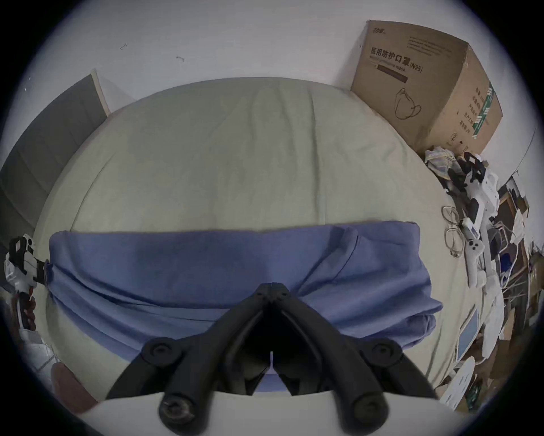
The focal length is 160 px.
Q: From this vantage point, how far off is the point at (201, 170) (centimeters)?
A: 23.0 centimeters
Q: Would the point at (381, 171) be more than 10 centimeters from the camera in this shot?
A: yes
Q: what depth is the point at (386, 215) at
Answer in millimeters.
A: 213 millimeters
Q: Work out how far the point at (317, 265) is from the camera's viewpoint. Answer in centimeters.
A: 16.6 centimeters
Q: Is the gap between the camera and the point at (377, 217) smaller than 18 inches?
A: yes
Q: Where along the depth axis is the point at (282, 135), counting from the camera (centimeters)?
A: 29.0 centimeters
